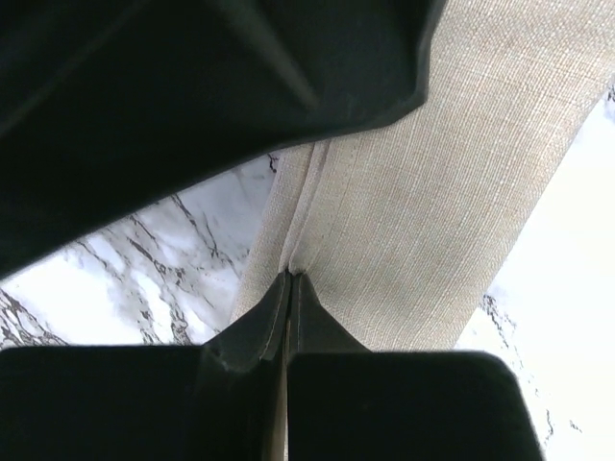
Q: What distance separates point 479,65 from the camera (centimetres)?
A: 12.4 centimetres
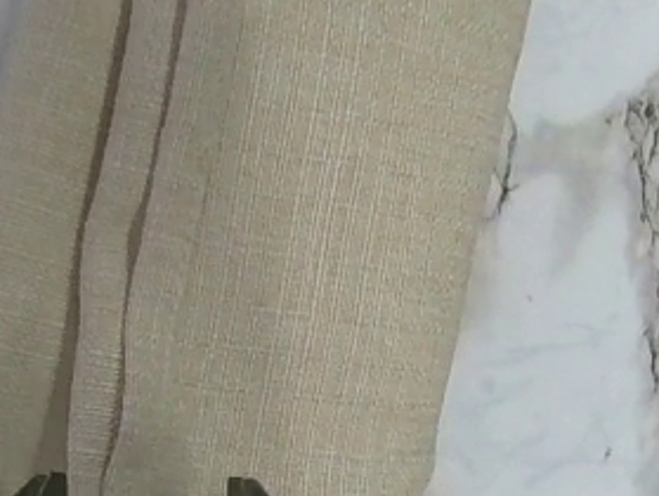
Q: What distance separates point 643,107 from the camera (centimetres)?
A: 22.6 centimetres
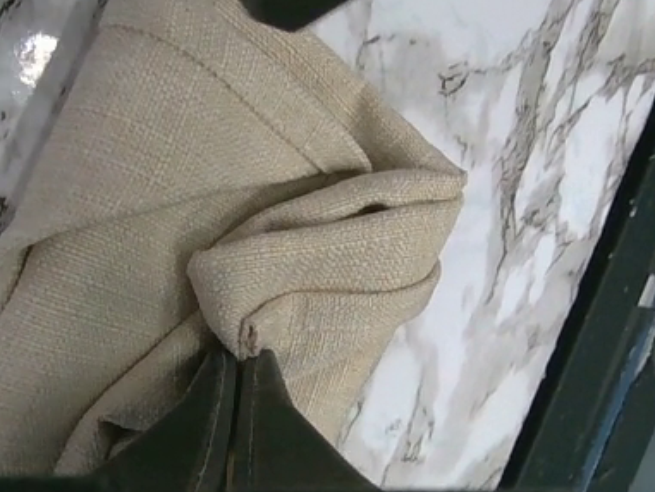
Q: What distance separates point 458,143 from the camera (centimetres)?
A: 20.8 centimetres
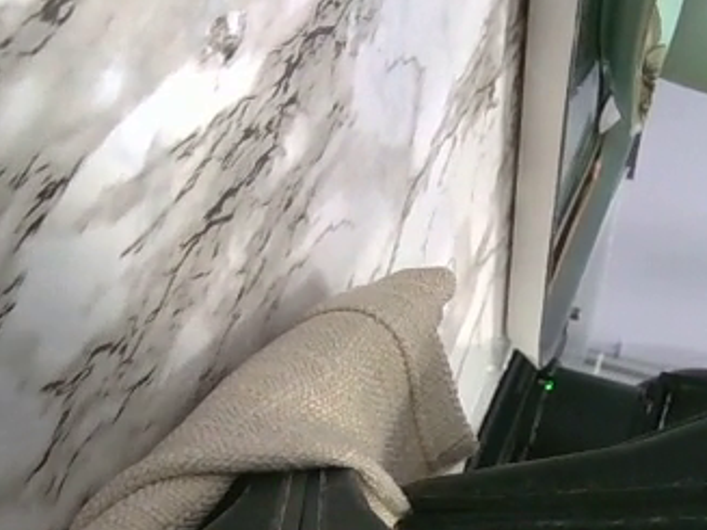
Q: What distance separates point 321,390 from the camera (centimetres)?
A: 13.3 centimetres
